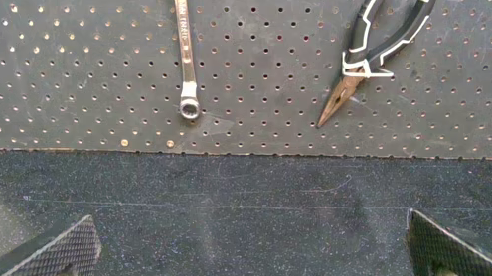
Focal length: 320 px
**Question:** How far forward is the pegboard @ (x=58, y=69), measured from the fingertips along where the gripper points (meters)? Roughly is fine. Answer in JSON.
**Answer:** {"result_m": 0.24}

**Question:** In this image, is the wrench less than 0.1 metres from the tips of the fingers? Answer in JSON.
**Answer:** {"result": false}

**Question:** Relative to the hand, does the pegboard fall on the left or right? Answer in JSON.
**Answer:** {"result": "left"}

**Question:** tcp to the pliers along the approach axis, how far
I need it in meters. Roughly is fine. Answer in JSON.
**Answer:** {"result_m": 0.23}

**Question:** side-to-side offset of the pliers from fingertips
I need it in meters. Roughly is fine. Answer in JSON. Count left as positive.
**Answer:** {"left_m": -0.10}

